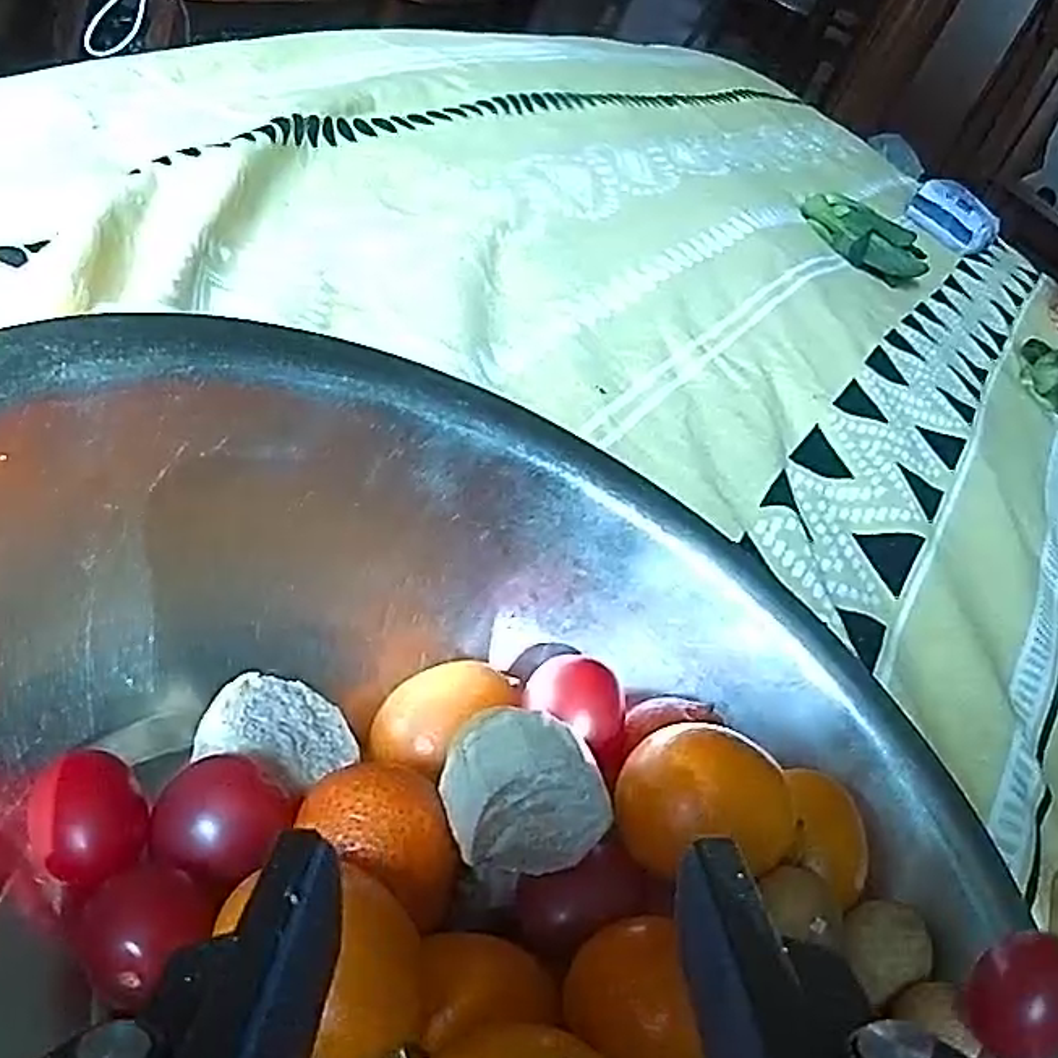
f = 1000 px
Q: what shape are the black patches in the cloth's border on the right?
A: They're mostly triangles.
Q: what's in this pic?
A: A gripper is held over a shiny metal bowl of mixed round produce, with a patterned yellow-green cloth behind it.
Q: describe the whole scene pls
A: Two dark gripper fingers reach in from the bottom edge over a large metal bowl holding orange, red, brownish and pale round items. Behind it is a light yellow-green cloth with black and white patterns, and some green leafy-looking stuff and a blue and white package lie toward the right. The background at the top is dark.
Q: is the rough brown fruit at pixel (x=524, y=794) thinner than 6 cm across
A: Yes.
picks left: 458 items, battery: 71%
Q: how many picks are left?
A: There are 458 items left to pick.
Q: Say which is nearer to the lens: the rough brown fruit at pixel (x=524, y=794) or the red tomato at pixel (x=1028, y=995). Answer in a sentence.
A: The red tomato is nearer.
